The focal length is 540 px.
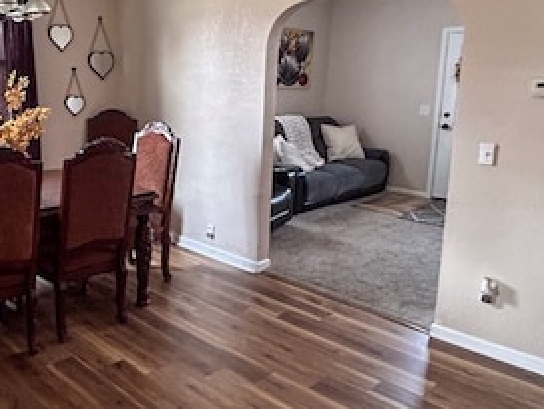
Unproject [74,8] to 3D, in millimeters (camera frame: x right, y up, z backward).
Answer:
(-1737, 1715, -4440)

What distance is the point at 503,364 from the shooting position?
3.13 m

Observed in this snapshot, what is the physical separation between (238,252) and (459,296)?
160 centimetres

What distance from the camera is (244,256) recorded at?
4.20 metres

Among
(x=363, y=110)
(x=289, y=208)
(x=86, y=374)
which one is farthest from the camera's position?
(x=363, y=110)

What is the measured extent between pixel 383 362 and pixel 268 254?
1479mm

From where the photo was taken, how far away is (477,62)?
3012 mm

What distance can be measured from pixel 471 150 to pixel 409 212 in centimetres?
324

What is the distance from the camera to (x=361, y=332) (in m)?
3.33

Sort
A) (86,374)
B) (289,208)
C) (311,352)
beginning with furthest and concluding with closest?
(289,208), (311,352), (86,374)

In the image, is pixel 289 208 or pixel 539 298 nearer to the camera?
pixel 539 298

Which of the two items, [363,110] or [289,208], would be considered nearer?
[289,208]

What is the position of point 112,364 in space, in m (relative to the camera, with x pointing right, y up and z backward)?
(-0.83, -0.81, -2.70)

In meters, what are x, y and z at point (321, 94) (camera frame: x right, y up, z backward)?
(0.59, 1.53, -7.75)

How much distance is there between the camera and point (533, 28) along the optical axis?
112 inches

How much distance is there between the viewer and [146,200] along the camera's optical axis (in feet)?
10.6

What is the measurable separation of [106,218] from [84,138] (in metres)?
2.06

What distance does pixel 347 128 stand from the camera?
715cm

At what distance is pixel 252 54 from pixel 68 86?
174 centimetres

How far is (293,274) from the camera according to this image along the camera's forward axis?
4.17 metres

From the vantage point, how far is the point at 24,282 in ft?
8.57

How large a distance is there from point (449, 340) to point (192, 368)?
145 cm
